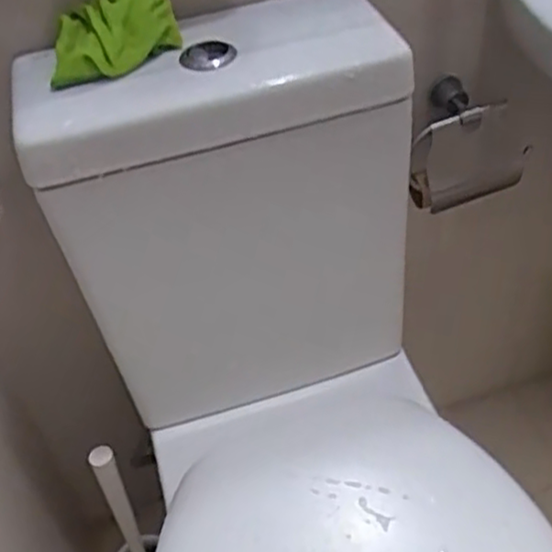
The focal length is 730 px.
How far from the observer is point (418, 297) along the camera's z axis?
100.7 cm

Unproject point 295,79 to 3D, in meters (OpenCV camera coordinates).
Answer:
(0.016, -0.159, 0.587)

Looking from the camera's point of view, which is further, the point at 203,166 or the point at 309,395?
the point at 309,395

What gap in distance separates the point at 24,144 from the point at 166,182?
0.393 ft

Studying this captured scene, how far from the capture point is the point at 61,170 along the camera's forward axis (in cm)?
57.4

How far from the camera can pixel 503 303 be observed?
1106 mm

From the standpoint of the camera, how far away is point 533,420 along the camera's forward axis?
1.27 metres

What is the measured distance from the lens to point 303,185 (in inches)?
25.38

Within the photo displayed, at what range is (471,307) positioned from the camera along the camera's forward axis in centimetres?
107.6

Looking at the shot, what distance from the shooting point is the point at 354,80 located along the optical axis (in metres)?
0.57

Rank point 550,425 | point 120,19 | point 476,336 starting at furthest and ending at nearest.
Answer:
point 550,425, point 476,336, point 120,19

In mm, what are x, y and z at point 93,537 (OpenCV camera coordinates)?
(-261, 376, 1085)

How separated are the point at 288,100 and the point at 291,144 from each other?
0.04 metres

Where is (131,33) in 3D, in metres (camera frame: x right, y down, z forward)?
(-0.116, -0.195, 0.588)

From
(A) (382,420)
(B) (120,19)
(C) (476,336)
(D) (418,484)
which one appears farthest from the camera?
(C) (476,336)

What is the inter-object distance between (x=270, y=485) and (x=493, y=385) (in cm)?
65.1

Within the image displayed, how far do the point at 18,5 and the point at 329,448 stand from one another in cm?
48.8

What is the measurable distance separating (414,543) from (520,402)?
697mm

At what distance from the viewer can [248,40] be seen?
2.075 feet

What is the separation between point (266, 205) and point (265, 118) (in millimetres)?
99

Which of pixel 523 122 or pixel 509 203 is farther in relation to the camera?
pixel 509 203

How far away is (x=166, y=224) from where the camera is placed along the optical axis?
700mm
